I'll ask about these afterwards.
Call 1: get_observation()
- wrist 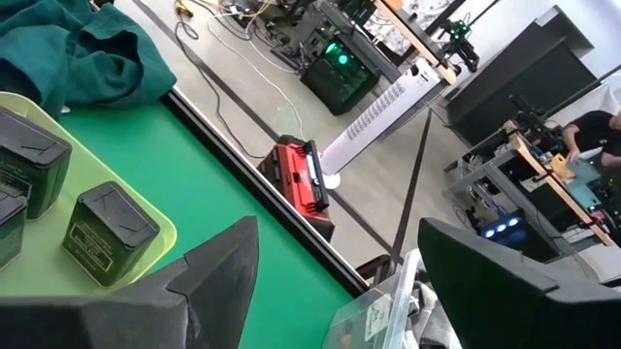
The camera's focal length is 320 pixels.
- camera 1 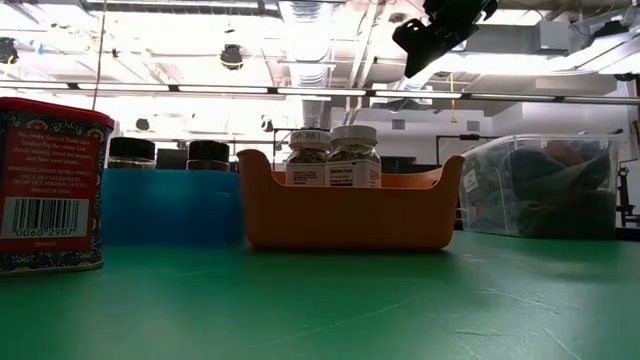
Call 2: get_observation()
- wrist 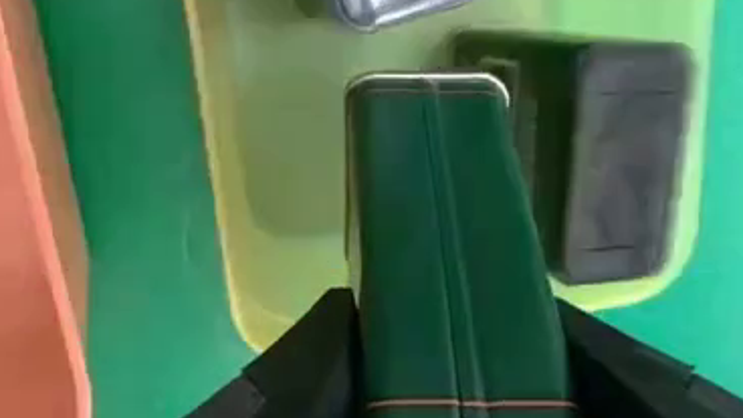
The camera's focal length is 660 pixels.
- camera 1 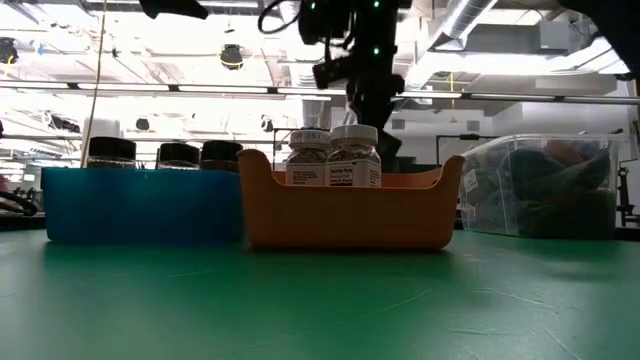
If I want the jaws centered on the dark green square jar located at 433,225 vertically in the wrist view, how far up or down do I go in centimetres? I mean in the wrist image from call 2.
2.0 cm up.
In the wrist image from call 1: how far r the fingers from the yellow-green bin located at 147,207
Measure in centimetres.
Roughly 22.7 cm.
